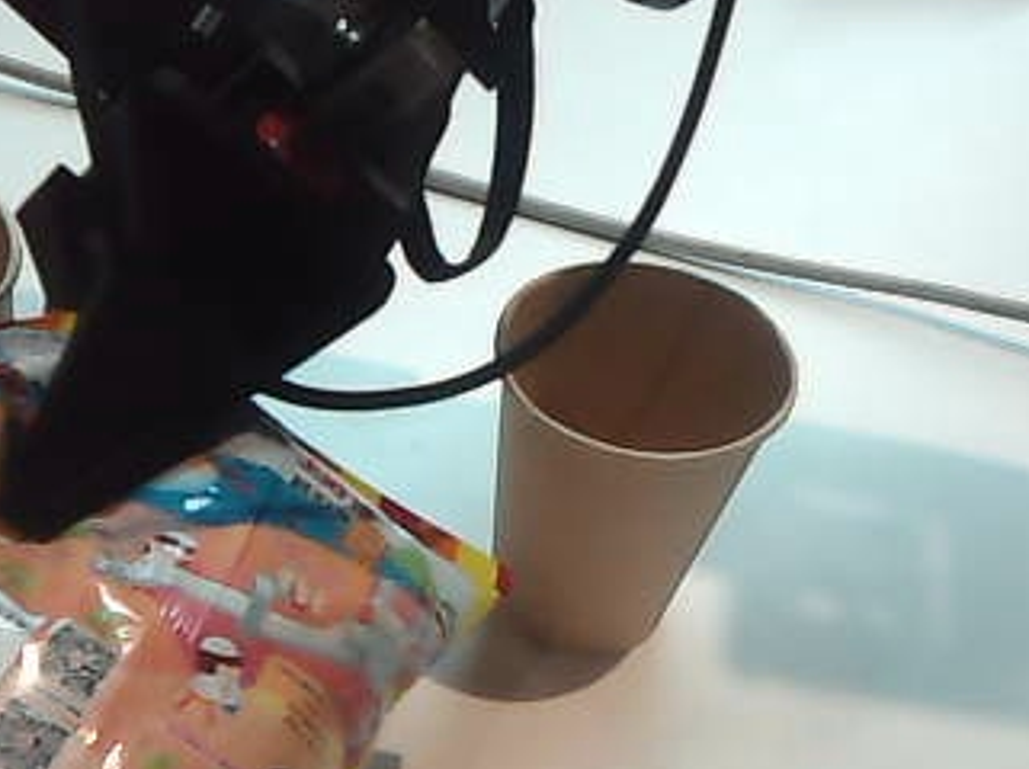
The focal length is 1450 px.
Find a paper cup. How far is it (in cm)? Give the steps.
Position in the image: (710, 370)
Edge pixels: (509, 617), (717, 285)
Span in the image = √((717 − 509)² + (617 − 285)²) = 392 px
Actual span ≈ 10.6 cm
Depth = focal length × actual span / span in the image = 1450 × 10.6 / 392 = 39.2 cm
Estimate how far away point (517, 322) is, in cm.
37.4
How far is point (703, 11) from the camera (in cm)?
65.5
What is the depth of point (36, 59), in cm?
57.8
